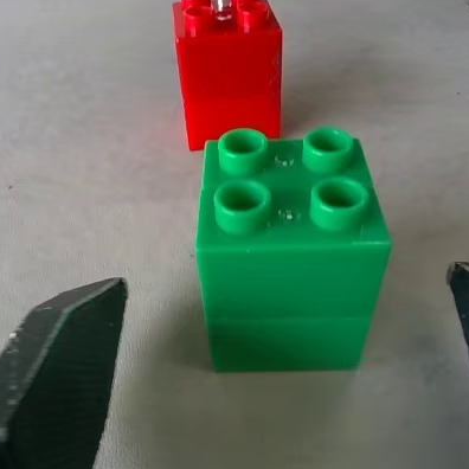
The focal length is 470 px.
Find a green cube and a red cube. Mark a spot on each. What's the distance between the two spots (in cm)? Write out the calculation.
Green cube: pixel (295, 242), depth ≈ 8.1 cm
Red cube: pixel (229, 38), depth ≈ 13.5 cm
Difference across the image ≈ 6.3 cm
Depth difference = 13.5 - 8.1 = 5.4 cm
Total distance = √(difference across the image² + depth difference²) = √(6.3² + 5.4²) = 8.3 cm
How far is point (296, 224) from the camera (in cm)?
8.3
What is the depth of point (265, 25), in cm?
13.6
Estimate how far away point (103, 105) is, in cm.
17.8
